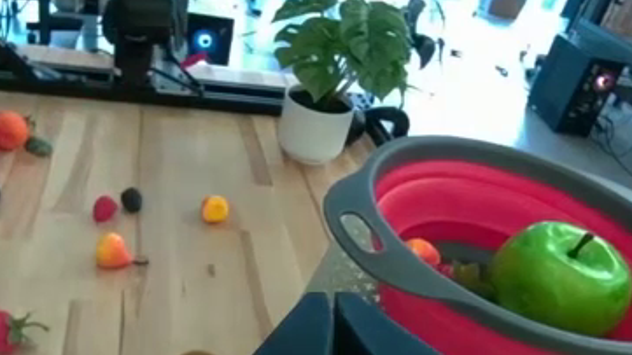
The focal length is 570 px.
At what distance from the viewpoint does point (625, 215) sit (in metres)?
0.374

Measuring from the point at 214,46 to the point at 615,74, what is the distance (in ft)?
7.840

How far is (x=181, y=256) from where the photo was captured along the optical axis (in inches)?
22.08

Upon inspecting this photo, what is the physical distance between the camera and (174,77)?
86.2 centimetres

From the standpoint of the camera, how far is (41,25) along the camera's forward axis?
2.813 metres

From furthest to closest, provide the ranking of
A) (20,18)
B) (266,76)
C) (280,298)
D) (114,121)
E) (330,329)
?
(20,18) → (266,76) → (114,121) → (280,298) → (330,329)

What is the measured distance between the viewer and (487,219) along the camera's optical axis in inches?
16.16

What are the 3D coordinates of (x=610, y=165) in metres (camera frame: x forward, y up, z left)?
(3.271, 0.064, -1.642)

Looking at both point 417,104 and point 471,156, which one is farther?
point 417,104

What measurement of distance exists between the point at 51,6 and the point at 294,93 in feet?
8.444

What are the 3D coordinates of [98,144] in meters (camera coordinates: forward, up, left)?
(0.711, 0.042, 0.274)

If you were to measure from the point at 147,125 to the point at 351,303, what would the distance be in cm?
72.8

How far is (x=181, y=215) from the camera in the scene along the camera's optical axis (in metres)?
0.617

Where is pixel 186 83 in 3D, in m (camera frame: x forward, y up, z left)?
(0.866, 0.142, 0.196)

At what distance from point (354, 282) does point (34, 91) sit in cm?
61.9

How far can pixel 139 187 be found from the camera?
646 mm

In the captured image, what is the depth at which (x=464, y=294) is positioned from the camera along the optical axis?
251 mm

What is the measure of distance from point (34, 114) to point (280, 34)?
34.1 cm

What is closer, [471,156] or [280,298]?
[471,156]

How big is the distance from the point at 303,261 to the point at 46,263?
252 mm

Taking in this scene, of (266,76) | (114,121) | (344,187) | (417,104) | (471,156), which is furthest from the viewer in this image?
(417,104)

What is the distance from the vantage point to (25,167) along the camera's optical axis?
633mm

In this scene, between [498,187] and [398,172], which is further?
[498,187]
